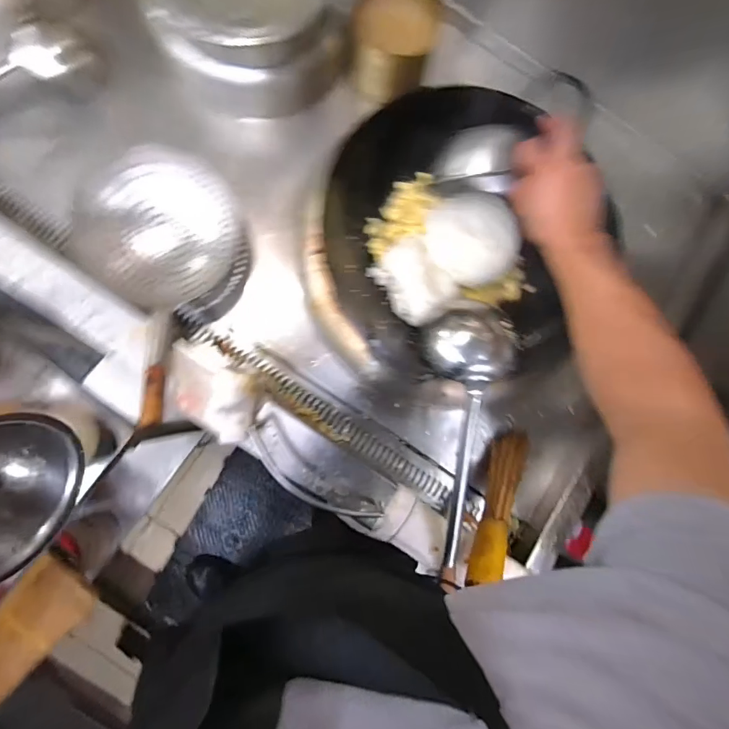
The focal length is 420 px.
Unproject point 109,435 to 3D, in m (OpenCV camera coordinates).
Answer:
(-0.416, 0.115, 0.682)

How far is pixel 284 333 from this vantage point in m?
1.269

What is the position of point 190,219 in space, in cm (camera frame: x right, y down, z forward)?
(-30.2, -25.2, 72.8)

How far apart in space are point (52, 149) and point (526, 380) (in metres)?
1.018

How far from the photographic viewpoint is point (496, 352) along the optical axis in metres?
0.565

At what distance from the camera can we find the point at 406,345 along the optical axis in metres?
0.639

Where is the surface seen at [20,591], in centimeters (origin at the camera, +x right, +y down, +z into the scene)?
(-71.4, 47.3, 87.1)

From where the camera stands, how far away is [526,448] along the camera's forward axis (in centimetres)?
78.1

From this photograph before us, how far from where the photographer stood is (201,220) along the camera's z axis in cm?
72.4

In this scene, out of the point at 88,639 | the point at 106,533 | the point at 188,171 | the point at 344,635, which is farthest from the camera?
the point at 88,639

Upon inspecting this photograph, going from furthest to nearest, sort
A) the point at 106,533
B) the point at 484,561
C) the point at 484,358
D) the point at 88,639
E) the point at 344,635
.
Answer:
the point at 88,639, the point at 106,533, the point at 484,561, the point at 484,358, the point at 344,635

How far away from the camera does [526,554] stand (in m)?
0.748

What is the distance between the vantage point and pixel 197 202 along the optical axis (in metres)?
0.718

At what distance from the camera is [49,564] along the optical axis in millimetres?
893

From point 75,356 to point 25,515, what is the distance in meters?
0.310

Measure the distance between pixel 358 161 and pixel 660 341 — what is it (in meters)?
0.448

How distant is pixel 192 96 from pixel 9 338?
0.565 m

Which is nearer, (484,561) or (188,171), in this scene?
(484,561)

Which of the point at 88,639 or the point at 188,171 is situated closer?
the point at 188,171

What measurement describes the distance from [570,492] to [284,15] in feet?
3.146

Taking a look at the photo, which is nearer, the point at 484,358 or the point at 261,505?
the point at 484,358

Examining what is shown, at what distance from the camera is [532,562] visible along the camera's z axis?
2.339 feet

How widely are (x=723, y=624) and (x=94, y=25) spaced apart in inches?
44.87
